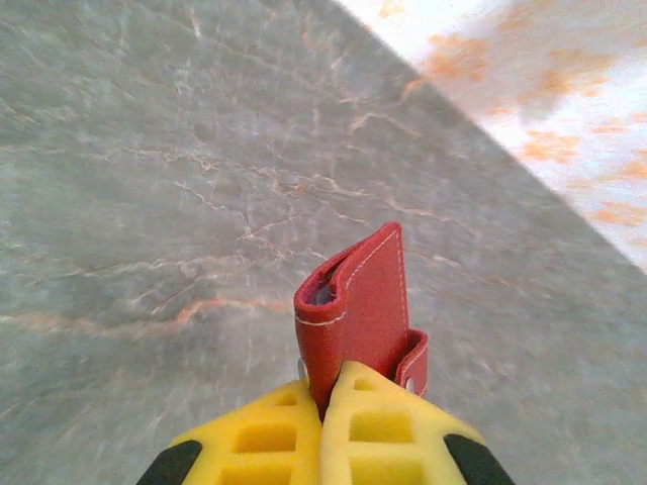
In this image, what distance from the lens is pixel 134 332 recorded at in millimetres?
234

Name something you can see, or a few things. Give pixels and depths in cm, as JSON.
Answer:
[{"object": "card holder", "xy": [359, 303], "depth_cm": 10.8}]

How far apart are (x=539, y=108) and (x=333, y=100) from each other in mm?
196

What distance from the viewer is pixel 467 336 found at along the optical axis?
0.37 metres

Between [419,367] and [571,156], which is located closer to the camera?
[419,367]

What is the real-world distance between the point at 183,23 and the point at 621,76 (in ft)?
1.08

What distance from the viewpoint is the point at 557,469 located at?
1.363 ft

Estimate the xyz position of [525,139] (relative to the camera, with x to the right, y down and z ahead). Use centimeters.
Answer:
(21.1, -10.6, 40.2)

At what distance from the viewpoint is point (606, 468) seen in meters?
0.46

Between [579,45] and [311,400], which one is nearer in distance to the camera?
[311,400]

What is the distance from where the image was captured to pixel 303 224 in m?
0.29

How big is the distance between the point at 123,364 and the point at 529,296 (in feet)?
1.27

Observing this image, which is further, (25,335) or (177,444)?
(25,335)

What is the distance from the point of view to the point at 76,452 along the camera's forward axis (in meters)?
0.21

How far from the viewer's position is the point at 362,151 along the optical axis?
12.91 inches

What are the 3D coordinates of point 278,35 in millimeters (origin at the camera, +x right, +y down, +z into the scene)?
(-30, -157, 298)

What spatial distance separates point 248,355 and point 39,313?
12.2 centimetres

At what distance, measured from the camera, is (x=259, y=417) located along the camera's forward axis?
0.232 feet
